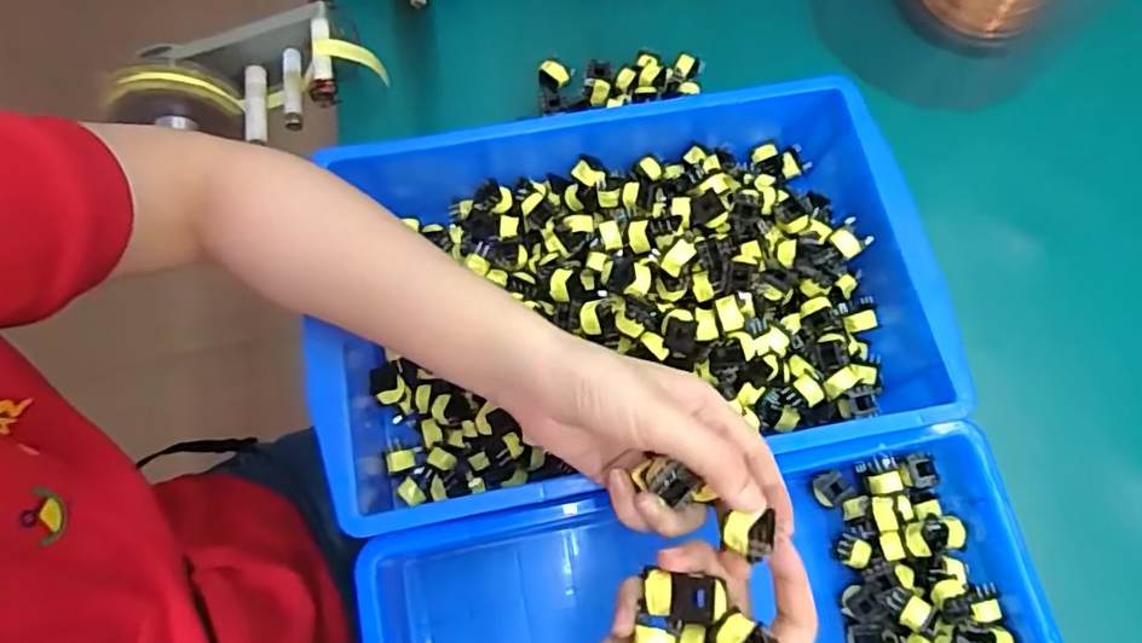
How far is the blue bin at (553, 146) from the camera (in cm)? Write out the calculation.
Opposite edges: (304, 351), (925, 226)
True size ≈ 40.3 cm
Size in the image = √((925 - 304)² + (351 - 226)²) = 633 px
Focal length ≈ 690 px
Depth = focal length · true size / size in the image = 690 · 40.3 / 633 = 43.9 cm
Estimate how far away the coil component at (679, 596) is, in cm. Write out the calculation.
Opposite edges: (643, 591), (729, 604)
True size ≈ 3.8 cm
Size in the image = √((729 - 643)² + (604 - 591)²) = 87 px
Depth = focal length · true size / size in the image = 690 · 3.8 / 87 = 30.1 cm
